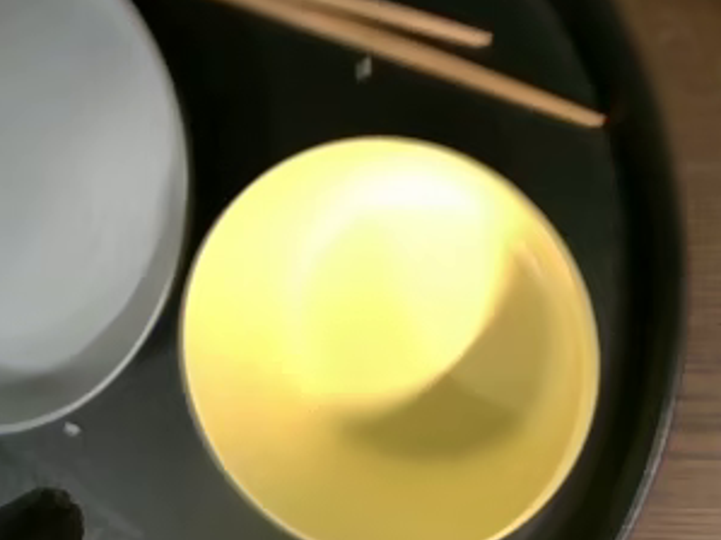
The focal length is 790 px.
The range from the camera to the point at 430,408 is 26 cm.
Along the camera's viewing axis, the point at 490,242 is 25 cm out.
The point at 333,254 lies at roughly 26 cm from the camera.
Between the point at 167,210 and the point at 541,447, the one closer to the camera is the point at 541,447.
The distance of the point at 430,408 from the point at 116,471 is about 13 cm.
The actual distance between the point at 333,254 and the point at 541,447 is close to 9 cm.
From where the picture was taken, the point at 8,165 is about 30 cm away.
Between the point at 490,242 and the point at 167,210, the distance is 11 cm.
